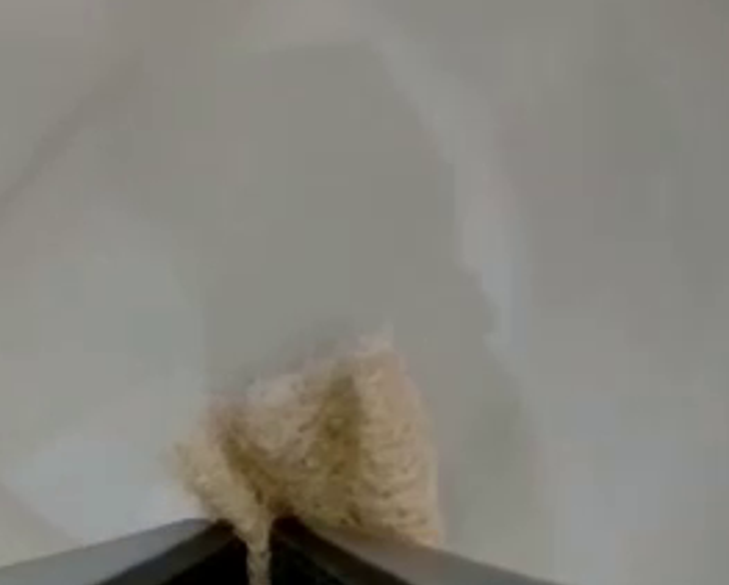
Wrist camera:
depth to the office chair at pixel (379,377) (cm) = not in frame
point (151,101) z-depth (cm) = 11.3
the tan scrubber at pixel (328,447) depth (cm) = 11.3
